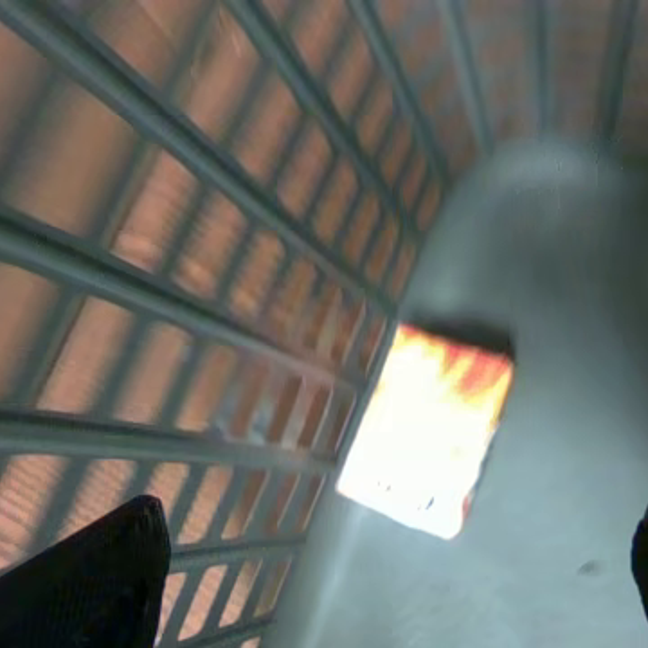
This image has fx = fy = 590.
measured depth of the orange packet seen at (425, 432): 0.237 m
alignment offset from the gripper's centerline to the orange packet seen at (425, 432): right 0.012 m and down 0.071 m
